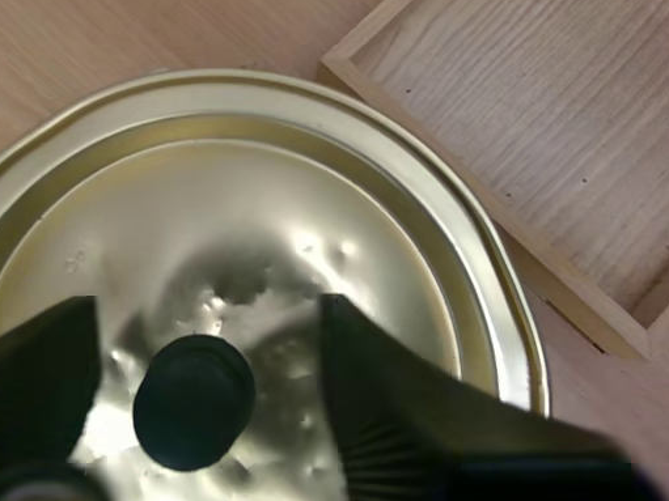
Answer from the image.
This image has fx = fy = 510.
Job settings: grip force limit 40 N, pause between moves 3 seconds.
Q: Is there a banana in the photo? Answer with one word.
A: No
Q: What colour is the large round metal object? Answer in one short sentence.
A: The large round metal object is gold.
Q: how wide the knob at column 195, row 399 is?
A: around 0.9 inches
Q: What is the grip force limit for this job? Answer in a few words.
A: 40 N
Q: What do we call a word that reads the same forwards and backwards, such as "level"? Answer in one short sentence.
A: It is called a palindrome.
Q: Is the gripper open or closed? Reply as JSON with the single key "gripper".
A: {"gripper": "open"}
